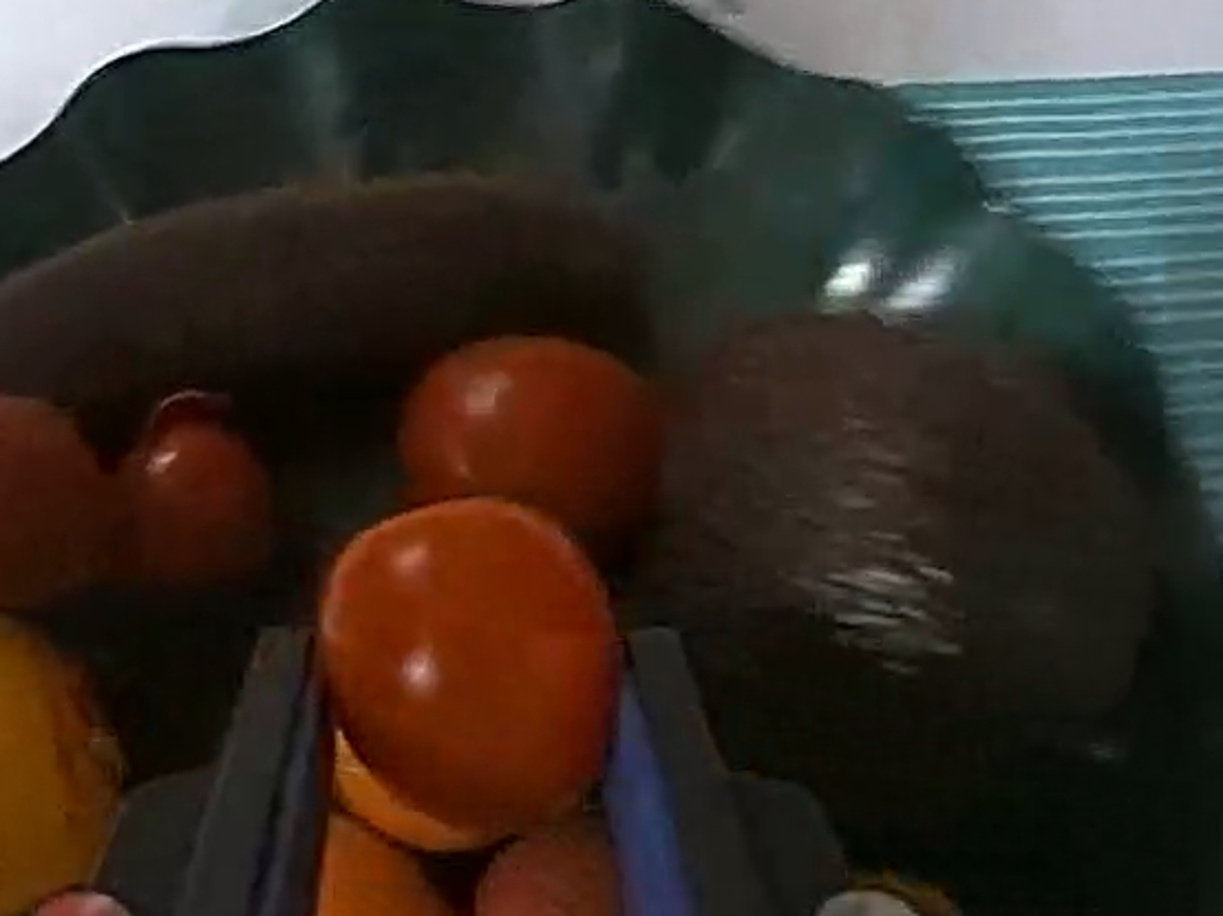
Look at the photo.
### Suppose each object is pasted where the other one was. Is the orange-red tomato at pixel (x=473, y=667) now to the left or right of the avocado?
right

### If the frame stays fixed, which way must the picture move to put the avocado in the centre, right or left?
left

